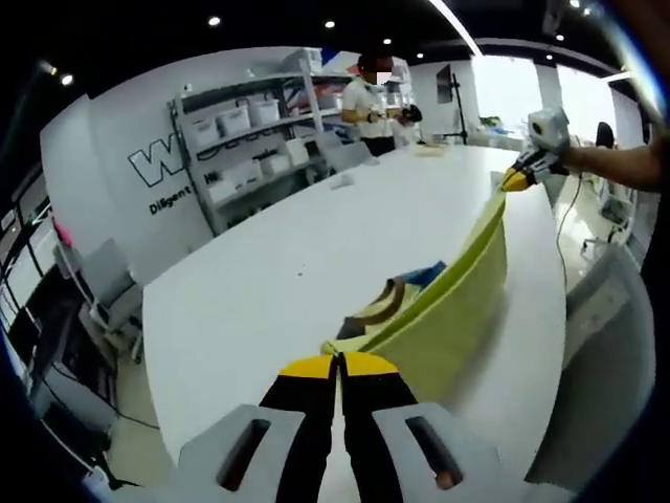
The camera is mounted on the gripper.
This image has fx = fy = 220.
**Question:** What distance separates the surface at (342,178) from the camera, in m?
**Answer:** The surface at (342,178) is at a depth of 1.091 m.

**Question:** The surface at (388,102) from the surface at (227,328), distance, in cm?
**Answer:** The surface at (388,102) and the surface at (227,328) sit about 417.4 cm from each other.

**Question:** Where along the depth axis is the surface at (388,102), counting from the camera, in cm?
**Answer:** The camera sees the surface at (388,102) at a depth of 327.0 cm.

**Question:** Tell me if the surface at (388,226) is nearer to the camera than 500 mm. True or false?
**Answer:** false

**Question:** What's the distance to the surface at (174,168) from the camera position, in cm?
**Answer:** In this image, the depth of the surface at (174,168) is roughly 182.1 cm.

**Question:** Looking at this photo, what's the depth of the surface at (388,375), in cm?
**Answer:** Looking through the camera, the surface at (388,375) is about 7.5 cm away.

